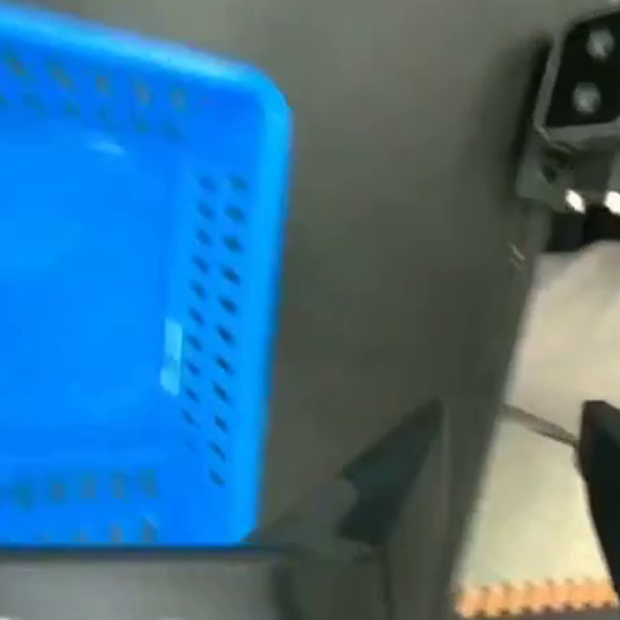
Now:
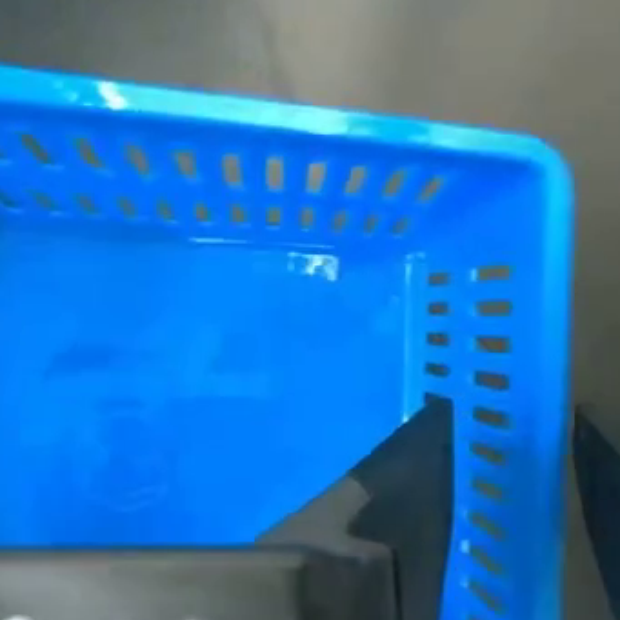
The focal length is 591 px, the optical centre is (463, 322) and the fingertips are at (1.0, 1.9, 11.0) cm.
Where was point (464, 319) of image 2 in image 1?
[215, 218]
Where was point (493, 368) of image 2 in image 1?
[231, 264]
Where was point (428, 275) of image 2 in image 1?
[196, 172]
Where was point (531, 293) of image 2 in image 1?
[257, 207]
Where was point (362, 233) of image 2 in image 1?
[135, 128]
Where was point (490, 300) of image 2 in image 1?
[231, 206]
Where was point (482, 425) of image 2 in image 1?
[223, 310]
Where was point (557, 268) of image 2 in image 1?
[276, 189]
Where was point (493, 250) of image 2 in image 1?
[233, 162]
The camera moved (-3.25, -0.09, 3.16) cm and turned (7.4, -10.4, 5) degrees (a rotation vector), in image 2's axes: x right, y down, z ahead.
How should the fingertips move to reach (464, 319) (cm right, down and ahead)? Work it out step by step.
Match in image 1: (215, 218)
Lens distortion: small
Without the rotation = (215, 218) rotated by (-7.4, 10.4, -5) degrees = (331, 315)
Parallax in x = 331 - 464 = -133 px
Pixels from centre = 331 - 463 = -132 px
Depth = (focal length × move right - pixels from centre × move ahead) / parallax = (591 × (-3.25) - (-132) × 3.16) / (-133) = (-1920.75 - (-417.12)) / (-133) = -1503.63 / (-133) = 11.3 cm
Right of the camera = (x - centre x) × depth / focal length = (464 - 463) × 11.3 / 591 = 0.0 cm
Down from the camera = (y - centre y) × depth / focal length = (319 - 322) × 11.3 / 591 = -0.1 cm
Offset = (right, down, depth) - fingertips = (0.0, -0.1, 11.3) - (1.0, 1.9, 11.0) = (-1.0, -2.0, 0.3) cm
Is that point where the fingertips would close? maybe
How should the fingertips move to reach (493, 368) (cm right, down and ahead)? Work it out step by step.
Match in image 1: (231, 264)
Lens distortion: small
Without the rotation = (231, 264) rotated by (-7.4, 10.4, -5) degrees = (347, 356)
Parallax in x = 347 - 493 = -146 px
Pixels from centre = 347 - 463 = -116 px
Depth = (focal length × move right - pixels from centre × move ahead) / parallax = (591 × (-3.25) - (-116) × 3.16) / (-146) = (-1920.75 - (-366.56)) / (-146) = -1554.19 / (-146) = 10.6 cm
Right of the camera = (x - centre x) × depth / focal length = (493 - 463) × 10.6 / 591 = 0.5 cm
Down from the camera = (y - centre y) × depth / focal length = (368 - 322) × 10.6 / 591 = 0.8 cm
Offset = (right, down, depth) - fingertips = (0.5, 0.8, 10.6) - (1.0, 1.9, 11.0) = (-0.5, -1.1, -0.4) cm
Is that point where the fingertips would close? maybe
